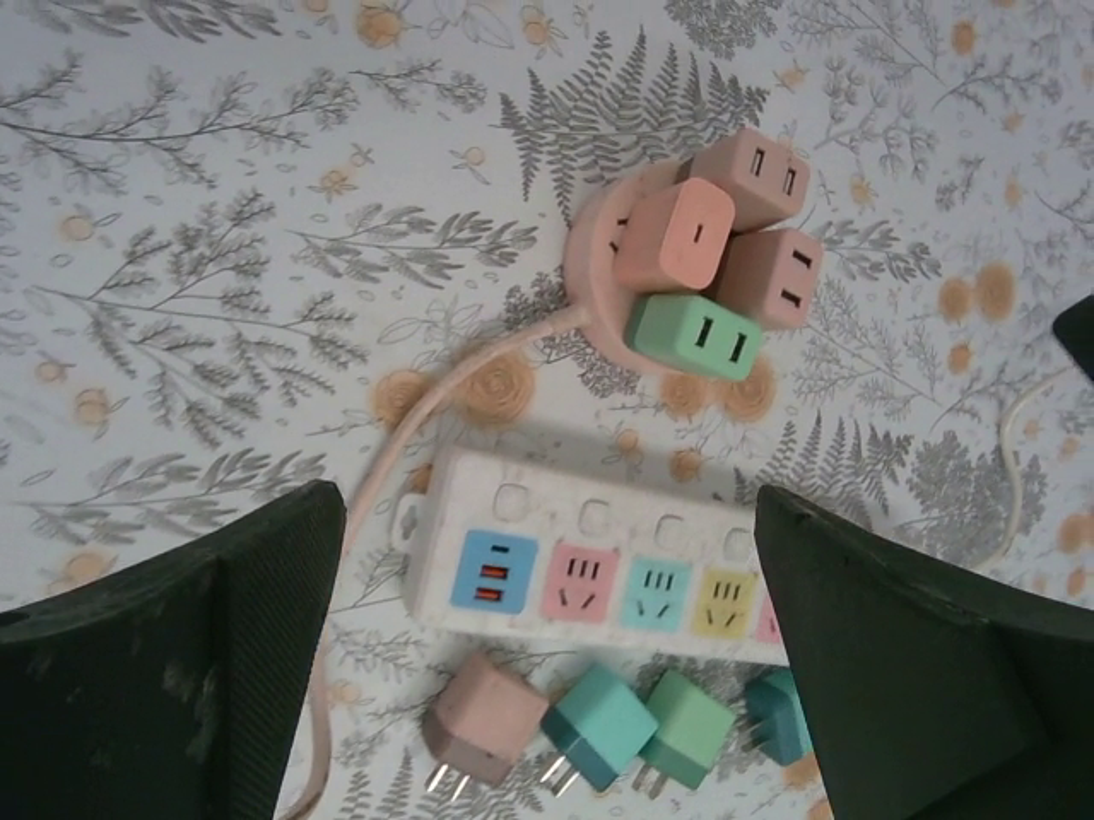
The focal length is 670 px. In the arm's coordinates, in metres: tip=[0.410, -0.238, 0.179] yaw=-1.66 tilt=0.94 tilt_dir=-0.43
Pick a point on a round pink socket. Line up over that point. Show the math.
Round pink socket: at (587, 257)
Spot straight below the gripper: (399, 451)
Error right in the image ≈ 0.080 m
Error up in the image ≈ 0.086 m
Image right, in the arm's axes = (cos(yaw), sin(yaw)) = (cos(-1.66), sin(-1.66)) = (-0.089, -0.996)
Image up, in the arm's axes = (-sin(yaw), cos(yaw)) = (0.996, -0.089)
Move = error right × image right + error up × image up = 0.080 × (-0.089, -0.996) + 0.086 × (0.996, -0.089) = (0.079, -0.087) m
Goal = tip + move = (0.410, -0.238) + (0.079, -0.087) = (0.489, -0.325) m
Distance to move = √(0.079² + (-0.087)²) = 0.118 m
Lined up already (within 0.02 m)? 0.118 ≥ 0.02, so no
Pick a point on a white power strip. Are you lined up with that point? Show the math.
White power strip: at (599, 564)
Spot straight below the gripper: (399, 451)
Error right in the image ≈ 0.087 m
Error up in the image ≈ -0.053 m
Image right, in the arm's axes = (cos(yaw), sin(yaw)) = (cos(-1.66), sin(-1.66)) = (-0.089, -0.996)
Image up, in the arm's axes = (-sin(yaw), cos(yaw)) = (0.996, -0.089)
Move = error right × image right + error up × image up = 0.087 × (-0.089, -0.996) + (-0.053) × (0.996, -0.089) = (-0.061, -0.082) m
Goal = tip + move = (0.410, -0.238) + (-0.061, -0.082) = (0.349, -0.320) m
Distance to move = √((-0.061)² + (-0.082)²) = 0.102 m
Lined up (within 0.02 m)? 0.102 ≥ 0.02, so no
